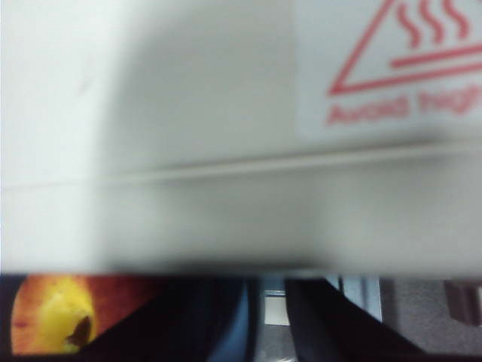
hand-cam up/down offset from the gripper's centerline to the red heat-warning label at column 407, row 67 (centimetres) = up: 6.8
distance from fingertips to the apple at column 52, row 314 (centimetres) = 6.6
the red heat-warning label at column 407, row 67 side-to-side offset from the jaws (centimetres) = right: 3.9
